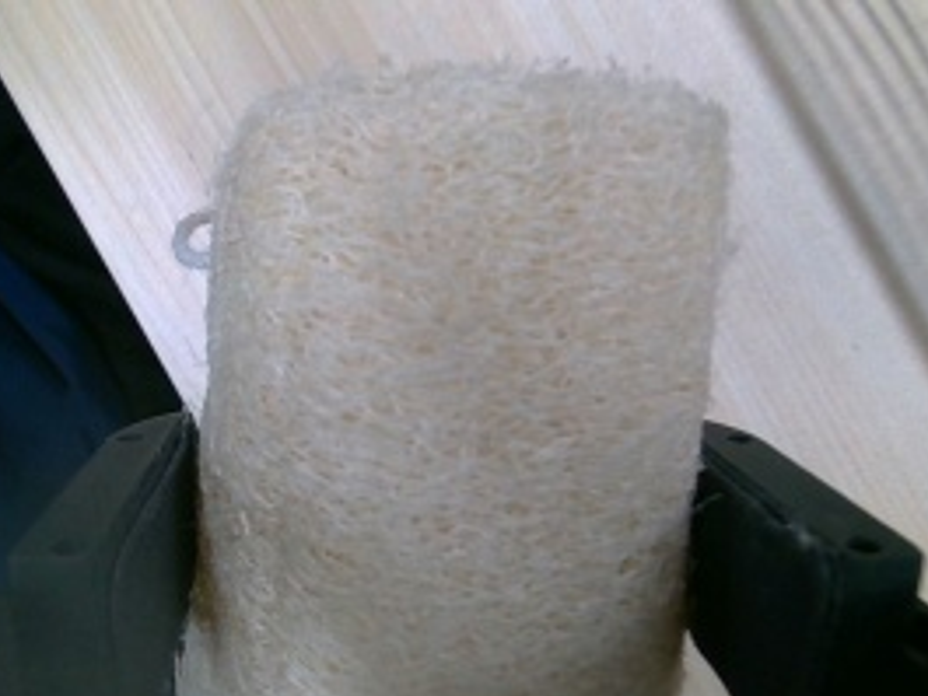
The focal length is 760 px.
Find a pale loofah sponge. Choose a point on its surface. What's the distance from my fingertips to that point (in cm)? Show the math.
Where the fingertips would meet: at (416, 463), depth ≈ 11.2 cm
Pale loofah sponge: at (467, 215), depth ≈ 6.6 cm
Forward = object depth - fingertip depth = 6.6 - 11.2 = -4.6 cm
Right of the fingertips ≈ 0.1 cm
Down from the fingertips ≈ -2.4 cm
Distance = √(forward² + right² + down²) = √((-4.6)² + 0.1² + (-2.4)²) = 5.2 cm
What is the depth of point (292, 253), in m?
0.070
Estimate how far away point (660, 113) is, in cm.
6.6
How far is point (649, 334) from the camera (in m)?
0.071
